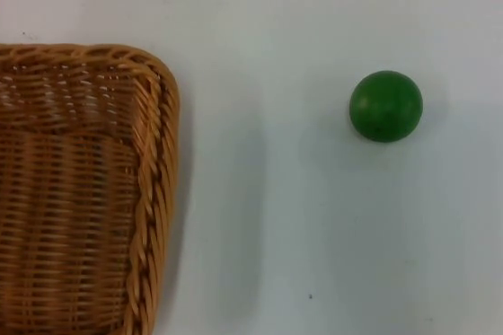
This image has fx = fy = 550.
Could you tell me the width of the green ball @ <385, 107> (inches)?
I'd say 1.7 in.
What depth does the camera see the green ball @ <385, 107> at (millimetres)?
I'd say 331 mm.
